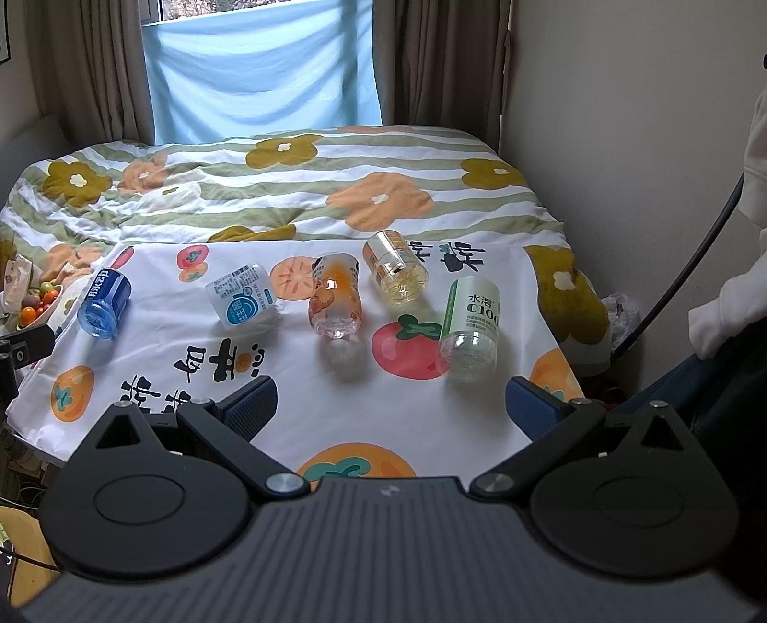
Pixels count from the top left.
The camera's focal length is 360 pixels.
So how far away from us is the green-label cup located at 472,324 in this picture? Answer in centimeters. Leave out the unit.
35.3
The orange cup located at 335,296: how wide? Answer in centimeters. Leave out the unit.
5.3
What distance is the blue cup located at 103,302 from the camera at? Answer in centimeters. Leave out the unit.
37.1
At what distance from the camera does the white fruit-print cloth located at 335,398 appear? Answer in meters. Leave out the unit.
0.359
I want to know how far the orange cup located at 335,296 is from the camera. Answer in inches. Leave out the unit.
14.9
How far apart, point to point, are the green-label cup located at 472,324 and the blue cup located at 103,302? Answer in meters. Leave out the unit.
0.470
